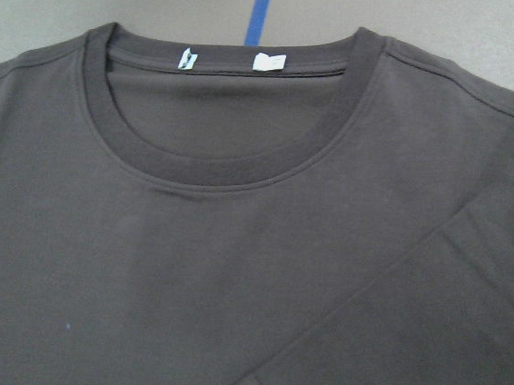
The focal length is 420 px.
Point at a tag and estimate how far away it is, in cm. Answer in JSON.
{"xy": [263, 63], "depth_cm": 26.1}
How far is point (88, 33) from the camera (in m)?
0.29
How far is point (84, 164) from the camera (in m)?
0.25
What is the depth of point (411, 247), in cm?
21.0
